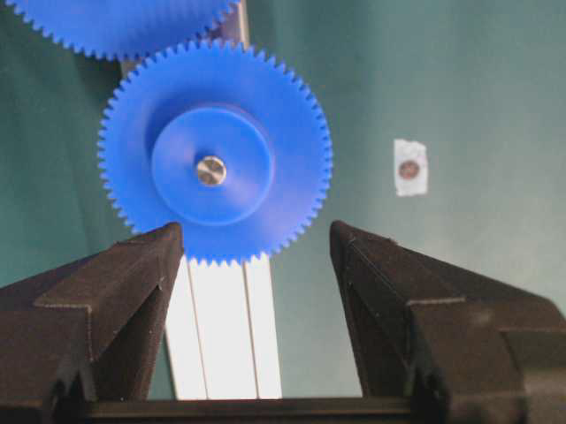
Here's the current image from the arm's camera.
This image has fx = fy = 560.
Need depth of the small gear near x=216, y=149 from the camera.
A: 13 cm
B: 23 cm
B
I'm trying to tell which is farther from the camera, the spot at x=519, y=131 or the spot at x=141, y=320.
A: the spot at x=141, y=320
B: the spot at x=519, y=131
B
How far does the camera sit from the spot at x=472, y=254?
A: 34 cm
B: 62 cm
A
Checking: how far is the spot at x=121, y=370 from my camera right now?
A: 6 cm
B: 13 cm
B
